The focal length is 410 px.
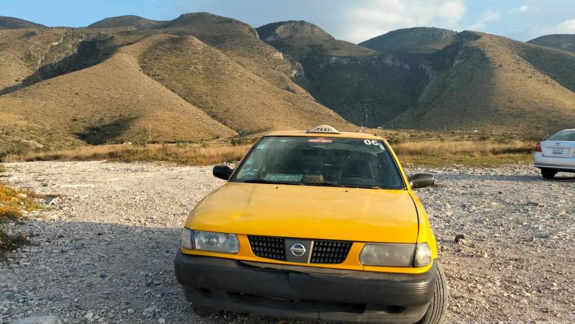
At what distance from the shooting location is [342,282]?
2.80 metres

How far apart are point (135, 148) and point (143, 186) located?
51.5 feet

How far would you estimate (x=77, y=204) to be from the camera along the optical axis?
28.0 ft

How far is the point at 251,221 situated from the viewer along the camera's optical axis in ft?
10.0

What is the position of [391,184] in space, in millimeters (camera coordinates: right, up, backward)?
(1035, -221, -4132)

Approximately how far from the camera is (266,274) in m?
2.88

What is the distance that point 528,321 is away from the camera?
3.64 metres

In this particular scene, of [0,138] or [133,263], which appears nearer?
[133,263]

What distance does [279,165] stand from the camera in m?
4.52

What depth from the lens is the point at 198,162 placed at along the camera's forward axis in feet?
65.2

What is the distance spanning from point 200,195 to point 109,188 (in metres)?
2.91

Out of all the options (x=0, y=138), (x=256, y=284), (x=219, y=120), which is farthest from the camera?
(x=219, y=120)

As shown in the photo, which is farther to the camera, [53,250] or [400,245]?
[53,250]

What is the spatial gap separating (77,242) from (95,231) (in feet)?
1.94

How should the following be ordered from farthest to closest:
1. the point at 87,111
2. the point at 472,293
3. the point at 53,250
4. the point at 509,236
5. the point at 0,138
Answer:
the point at 87,111
the point at 0,138
the point at 509,236
the point at 53,250
the point at 472,293

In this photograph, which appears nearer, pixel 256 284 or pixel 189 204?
pixel 256 284

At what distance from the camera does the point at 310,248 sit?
2.91m

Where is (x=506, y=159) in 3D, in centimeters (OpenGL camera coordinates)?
(1035, 11, -1991)

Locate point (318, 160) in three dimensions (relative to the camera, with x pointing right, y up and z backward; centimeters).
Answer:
(34, 2, -457)

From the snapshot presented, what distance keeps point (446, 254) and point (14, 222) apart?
6610 millimetres

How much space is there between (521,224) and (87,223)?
7513 mm

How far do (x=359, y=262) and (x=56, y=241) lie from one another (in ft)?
15.6

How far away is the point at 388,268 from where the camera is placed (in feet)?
9.53
